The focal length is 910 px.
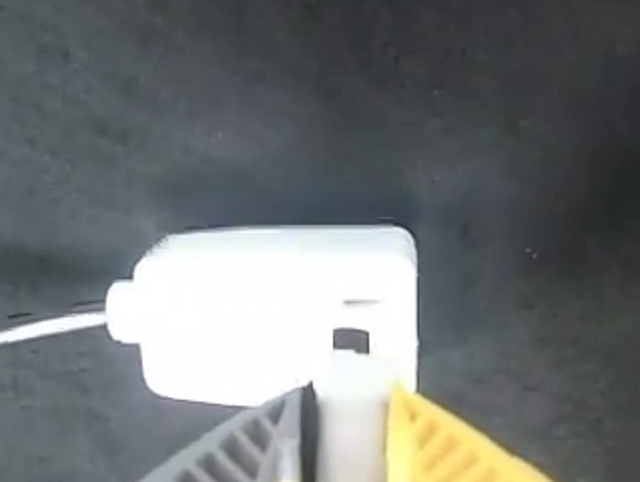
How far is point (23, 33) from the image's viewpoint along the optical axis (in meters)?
0.18

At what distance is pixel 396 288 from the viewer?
0.15 m

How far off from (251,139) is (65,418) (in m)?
0.07

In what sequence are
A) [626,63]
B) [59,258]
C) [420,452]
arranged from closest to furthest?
1. [420,452]
2. [626,63]
3. [59,258]

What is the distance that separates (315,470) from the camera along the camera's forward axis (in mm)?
129

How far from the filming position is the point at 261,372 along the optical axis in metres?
0.16

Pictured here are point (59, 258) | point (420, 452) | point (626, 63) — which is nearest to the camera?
point (420, 452)

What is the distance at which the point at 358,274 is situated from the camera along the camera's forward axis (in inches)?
5.91

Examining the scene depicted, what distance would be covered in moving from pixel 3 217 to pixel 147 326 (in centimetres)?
4.2

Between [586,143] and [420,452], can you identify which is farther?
[586,143]

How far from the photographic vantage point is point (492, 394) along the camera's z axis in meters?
0.18

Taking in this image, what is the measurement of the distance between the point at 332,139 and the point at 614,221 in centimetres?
5.6

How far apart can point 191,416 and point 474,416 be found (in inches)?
2.34

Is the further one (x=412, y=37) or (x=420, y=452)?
(x=412, y=37)

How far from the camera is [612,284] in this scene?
17.3cm

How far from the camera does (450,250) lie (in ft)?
0.58

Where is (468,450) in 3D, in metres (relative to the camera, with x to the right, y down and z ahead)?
(0.019, 0.027, 0.117)

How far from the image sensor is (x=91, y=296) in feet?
0.62

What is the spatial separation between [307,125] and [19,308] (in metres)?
0.07

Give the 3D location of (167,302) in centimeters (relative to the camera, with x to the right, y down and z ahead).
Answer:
(-2.8, 1.1, 16.7)

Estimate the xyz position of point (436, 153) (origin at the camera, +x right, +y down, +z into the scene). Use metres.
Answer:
(0.022, -0.016, 0.171)

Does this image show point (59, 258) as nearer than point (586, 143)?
No

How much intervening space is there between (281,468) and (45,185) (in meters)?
0.09
